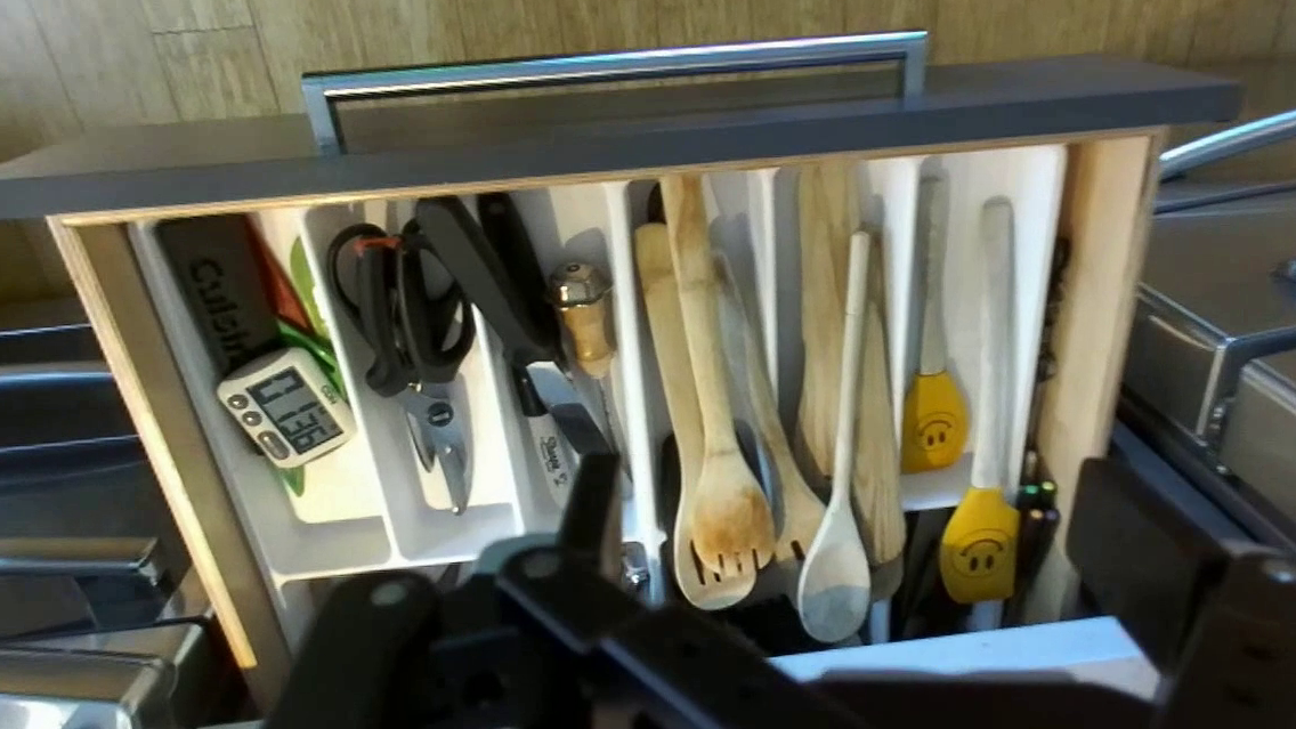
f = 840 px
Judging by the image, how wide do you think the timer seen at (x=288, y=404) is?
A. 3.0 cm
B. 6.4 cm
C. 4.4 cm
B
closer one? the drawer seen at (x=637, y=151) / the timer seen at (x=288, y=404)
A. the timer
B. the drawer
B
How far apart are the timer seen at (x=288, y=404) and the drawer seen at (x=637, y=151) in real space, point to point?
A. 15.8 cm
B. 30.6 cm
B
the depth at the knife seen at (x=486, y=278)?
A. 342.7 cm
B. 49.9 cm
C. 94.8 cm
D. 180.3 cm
B
